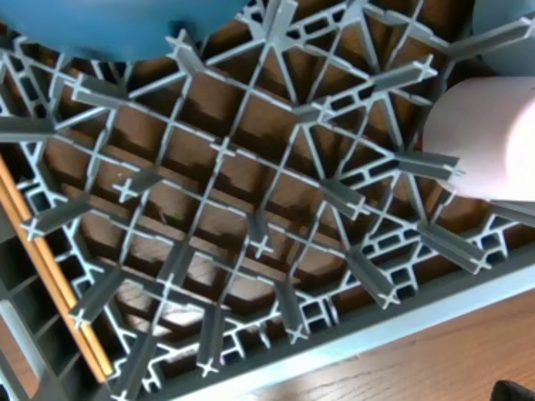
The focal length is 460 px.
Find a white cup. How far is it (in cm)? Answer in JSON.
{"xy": [532, 130], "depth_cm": 21.3}
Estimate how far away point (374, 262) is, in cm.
33.3
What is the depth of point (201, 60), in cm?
26.1
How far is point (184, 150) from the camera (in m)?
0.313
